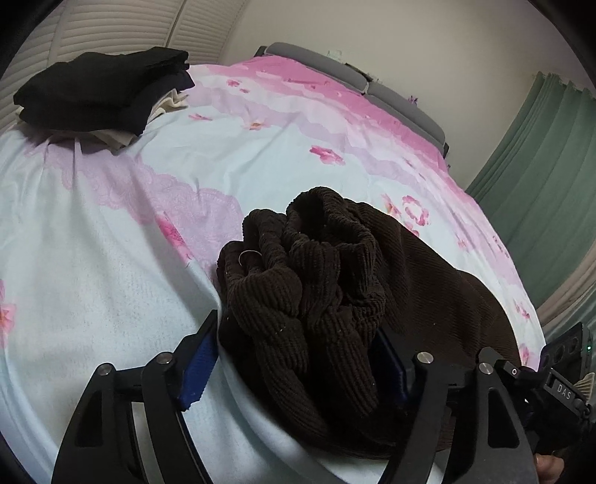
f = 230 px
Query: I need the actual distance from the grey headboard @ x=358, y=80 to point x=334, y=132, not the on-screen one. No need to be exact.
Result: 1554 mm
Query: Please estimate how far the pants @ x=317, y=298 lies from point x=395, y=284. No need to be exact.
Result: 68 mm
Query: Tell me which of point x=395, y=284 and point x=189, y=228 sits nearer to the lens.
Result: point x=395, y=284
